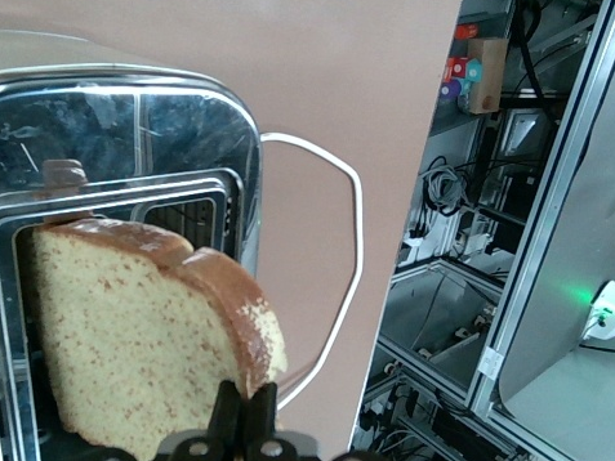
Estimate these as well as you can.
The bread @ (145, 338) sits 17 centimeters from the camera.
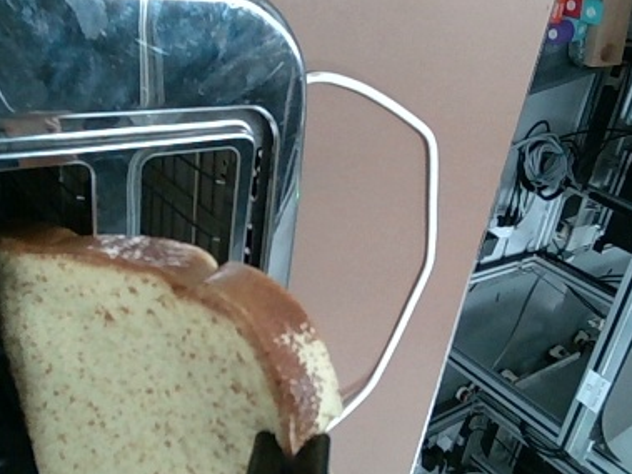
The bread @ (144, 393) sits 16 centimeters from the camera.
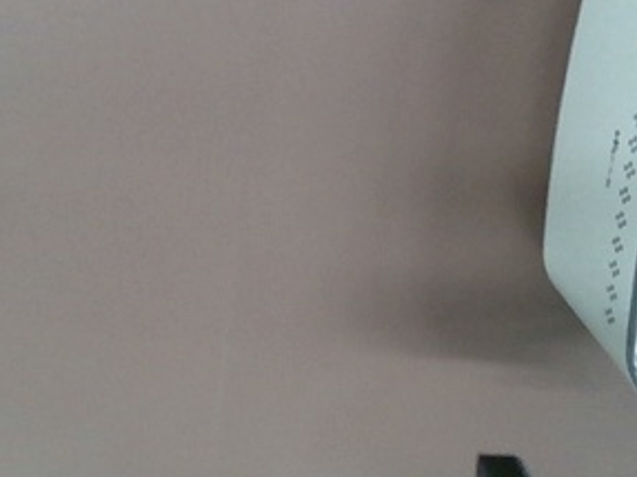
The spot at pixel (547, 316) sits 62 centimeters from the camera.
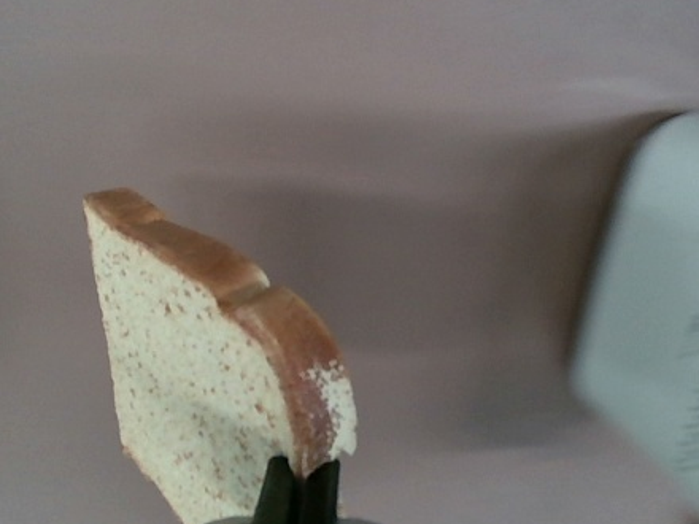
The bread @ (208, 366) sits 16 centimeters from the camera.
